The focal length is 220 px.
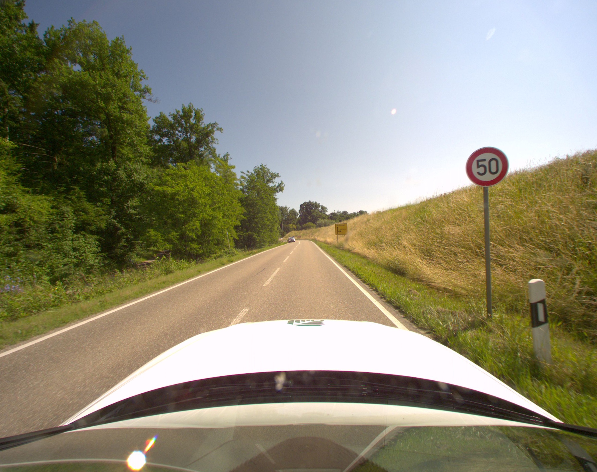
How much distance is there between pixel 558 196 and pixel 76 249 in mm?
27715

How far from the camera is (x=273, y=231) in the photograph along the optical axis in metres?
44.5

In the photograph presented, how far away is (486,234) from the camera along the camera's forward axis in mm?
6405

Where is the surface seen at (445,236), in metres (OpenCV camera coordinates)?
(5.80, 0.09, 9.07)

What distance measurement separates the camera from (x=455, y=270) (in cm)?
655

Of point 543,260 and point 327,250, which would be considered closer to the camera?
point 543,260

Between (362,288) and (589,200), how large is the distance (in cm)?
555

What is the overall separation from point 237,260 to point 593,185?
48.5 ft

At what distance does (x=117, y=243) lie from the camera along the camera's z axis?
22398 mm

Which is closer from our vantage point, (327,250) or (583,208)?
(583,208)

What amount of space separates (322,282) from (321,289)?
76cm

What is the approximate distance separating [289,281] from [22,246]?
1817cm

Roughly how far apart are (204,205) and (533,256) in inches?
704

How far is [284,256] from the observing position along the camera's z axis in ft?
52.9

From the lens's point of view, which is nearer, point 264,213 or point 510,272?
point 510,272

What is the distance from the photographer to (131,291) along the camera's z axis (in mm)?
5918

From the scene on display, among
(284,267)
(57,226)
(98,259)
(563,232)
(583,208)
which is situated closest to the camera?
(563,232)

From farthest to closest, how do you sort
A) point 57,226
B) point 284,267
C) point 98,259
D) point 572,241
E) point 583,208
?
point 98,259 > point 57,226 > point 284,267 > point 583,208 > point 572,241

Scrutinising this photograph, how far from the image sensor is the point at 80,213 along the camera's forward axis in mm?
18658

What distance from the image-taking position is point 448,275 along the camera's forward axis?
6310 millimetres

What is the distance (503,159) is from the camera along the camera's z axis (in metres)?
3.46

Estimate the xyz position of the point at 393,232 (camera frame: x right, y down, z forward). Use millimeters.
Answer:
(5960, -142, 14699)

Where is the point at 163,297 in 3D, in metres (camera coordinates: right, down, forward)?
(-3.58, 1.59, 5.75)
